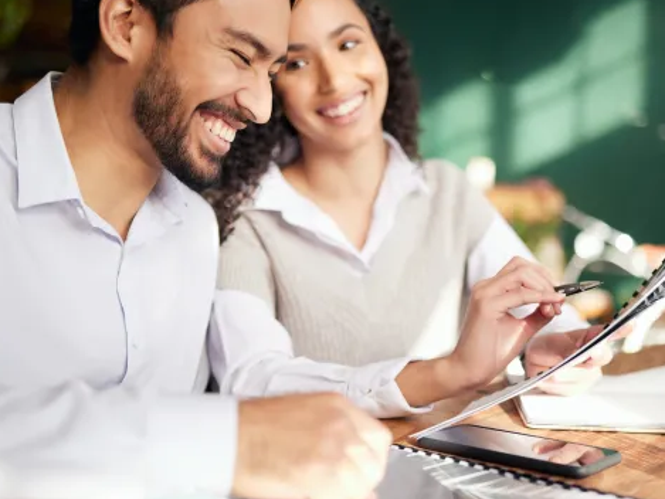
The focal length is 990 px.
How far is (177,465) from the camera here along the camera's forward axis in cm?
87

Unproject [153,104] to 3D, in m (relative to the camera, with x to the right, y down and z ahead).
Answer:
(-0.24, -0.19, 1.33)

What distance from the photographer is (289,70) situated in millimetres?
1799

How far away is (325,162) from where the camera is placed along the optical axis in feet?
6.21

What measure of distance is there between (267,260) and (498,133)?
3919 millimetres

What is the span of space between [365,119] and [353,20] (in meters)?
0.18

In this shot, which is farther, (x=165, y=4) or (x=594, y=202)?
(x=594, y=202)

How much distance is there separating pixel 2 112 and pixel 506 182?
4349 millimetres

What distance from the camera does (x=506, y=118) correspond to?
548 centimetres

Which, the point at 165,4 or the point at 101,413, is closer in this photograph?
the point at 101,413

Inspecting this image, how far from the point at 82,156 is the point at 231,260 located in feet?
1.33

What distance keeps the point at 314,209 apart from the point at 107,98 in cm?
55

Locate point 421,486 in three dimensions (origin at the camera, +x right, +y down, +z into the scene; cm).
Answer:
(9, 24, 100)

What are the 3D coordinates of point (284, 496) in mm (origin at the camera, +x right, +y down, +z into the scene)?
(-41, 213, 855)

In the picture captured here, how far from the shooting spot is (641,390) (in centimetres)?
138

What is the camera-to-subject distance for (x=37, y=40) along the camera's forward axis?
390 cm

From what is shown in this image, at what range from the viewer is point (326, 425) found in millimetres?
859

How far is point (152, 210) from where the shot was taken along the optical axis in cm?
147

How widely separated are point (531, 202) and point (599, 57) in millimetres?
892

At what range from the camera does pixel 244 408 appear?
876 mm

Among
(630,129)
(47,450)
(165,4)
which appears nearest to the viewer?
(47,450)

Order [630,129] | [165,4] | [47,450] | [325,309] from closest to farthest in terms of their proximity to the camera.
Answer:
[47,450], [165,4], [325,309], [630,129]

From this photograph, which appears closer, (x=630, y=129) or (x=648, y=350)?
(x=648, y=350)
